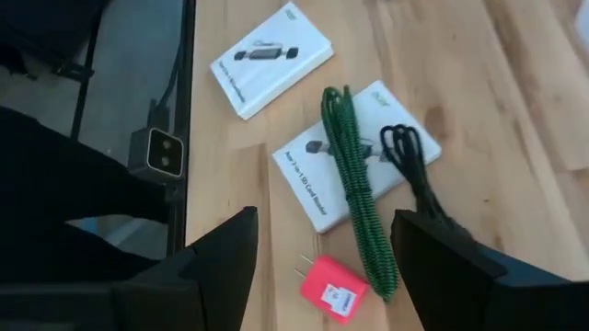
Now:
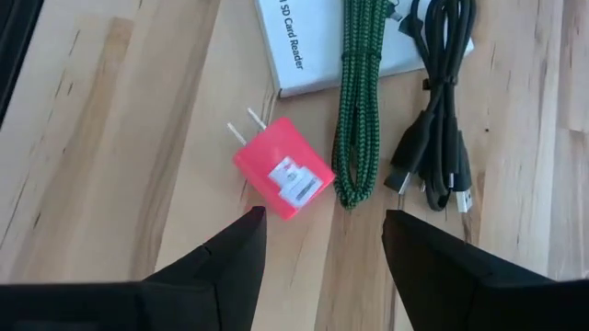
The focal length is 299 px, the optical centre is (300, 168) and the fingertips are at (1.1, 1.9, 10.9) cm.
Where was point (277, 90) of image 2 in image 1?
[317, 231]
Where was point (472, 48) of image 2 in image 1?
[439, 149]
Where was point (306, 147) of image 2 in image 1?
[339, 272]
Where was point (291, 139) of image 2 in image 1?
[328, 270]
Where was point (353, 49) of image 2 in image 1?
[351, 192]
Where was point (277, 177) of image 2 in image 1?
[327, 298]
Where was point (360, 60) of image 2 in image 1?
[357, 198]
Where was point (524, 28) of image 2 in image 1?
[485, 107]
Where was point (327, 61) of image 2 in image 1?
[339, 203]
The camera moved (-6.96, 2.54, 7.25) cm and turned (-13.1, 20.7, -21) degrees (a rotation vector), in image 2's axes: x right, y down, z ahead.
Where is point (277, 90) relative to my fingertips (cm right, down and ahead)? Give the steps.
Match in image 1: (317, 231)
Lens distortion: small
Corrected for the turn = (317, 231) rotated by (13.1, -20.7, 21) degrees = (197, 146)
Disparity in x = 197 - 277 = -80 px
Pixels from centre = 197 - 300 = -103 px
Depth = (focal length · move right - pixels from centre · move ahead) / disparity = (299 · (-6.96) - (-103) · 7.25) / (-80) = (-2081.04 - (-746.75)) / (-80) = -1334.29 / (-80) = 16.7 cm
Right of the camera = (x - centre x) · depth / focal length = (277 - 300) · 16.7 / 299 = -1.3 cm
Down from the camera = (y - centre y) · depth / focal length = (90 - 168) · 16.7 / 299 = -4.4 cm
Offset = (right, down, depth) - fingertips = (-1.3, -4.4, 16.7) - (1.1, 1.9, 10.9) = (-2.4, -6.3, 5.8) cm
Between the fingers? no
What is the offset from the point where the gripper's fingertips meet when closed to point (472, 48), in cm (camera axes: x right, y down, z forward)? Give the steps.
Match in image 1: (439, 149)
Lens distortion: small
Corrected for the turn = (439, 149) rotated by (13.1, -20.7, 21) degrees = (335, 114)
Disparity in x = 335 - 472 = -137 px
Pixels from centre = 335 - 300 = 35 px
Depth = (focal length · move right - pixels from centre · move ahead) / disparity = (299 · (-6.96) - 35 · 7.25) / (-137) = (-2081.04 - 253.75) / (-137) = -2334.79 / (-137) = 17.0 cm
Right of the camera = (x - centre x) · depth / focal length = (472 - 300) · 17.0 / 299 = 9.8 cm
Down from the camera = (y - centre y) · depth / focal length = (48 - 168) · 17.0 / 299 = -6.8 cm
Offset = (right, down, depth) - fingertips = (9.8, -6.8, 17.0) - (1.1, 1.9, 10.9) = (8.7, -8.7, 6.1) cm
Between the fingers? no
